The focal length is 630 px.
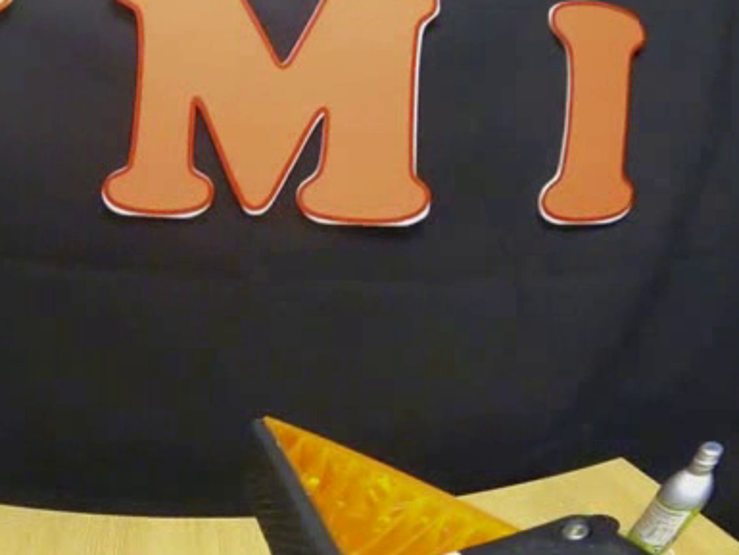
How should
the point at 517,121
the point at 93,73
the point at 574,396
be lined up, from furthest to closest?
the point at 574,396
the point at 517,121
the point at 93,73

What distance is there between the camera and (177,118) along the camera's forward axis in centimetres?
60.0

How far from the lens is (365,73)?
63.4 cm

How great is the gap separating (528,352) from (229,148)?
0.487 metres

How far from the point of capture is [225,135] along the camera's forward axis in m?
0.618

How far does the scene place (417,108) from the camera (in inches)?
26.14

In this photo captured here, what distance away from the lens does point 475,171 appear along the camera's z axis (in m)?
0.708

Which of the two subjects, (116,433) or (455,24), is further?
(116,433)

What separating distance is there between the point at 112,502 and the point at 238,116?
0.582 meters

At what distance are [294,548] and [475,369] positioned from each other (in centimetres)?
70.3

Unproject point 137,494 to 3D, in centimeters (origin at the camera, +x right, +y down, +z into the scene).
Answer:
(-27.0, 33.4, 74.3)

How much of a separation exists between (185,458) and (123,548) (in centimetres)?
18.1

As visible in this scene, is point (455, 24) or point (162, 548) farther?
point (455, 24)

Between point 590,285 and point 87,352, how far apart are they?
638mm

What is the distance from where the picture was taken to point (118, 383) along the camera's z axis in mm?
686

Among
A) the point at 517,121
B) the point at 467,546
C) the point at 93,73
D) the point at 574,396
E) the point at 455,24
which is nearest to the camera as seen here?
the point at 467,546

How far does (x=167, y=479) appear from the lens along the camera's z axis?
2.439ft

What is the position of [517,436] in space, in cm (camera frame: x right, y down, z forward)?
(22.8, 25.8, 86.4)

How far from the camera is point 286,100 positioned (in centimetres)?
62.1

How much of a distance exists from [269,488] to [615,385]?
2.866 ft

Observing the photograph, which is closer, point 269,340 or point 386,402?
point 269,340

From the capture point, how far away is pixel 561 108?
71.7 centimetres

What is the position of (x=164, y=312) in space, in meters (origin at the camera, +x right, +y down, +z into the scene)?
(-0.223, 0.046, 0.669)
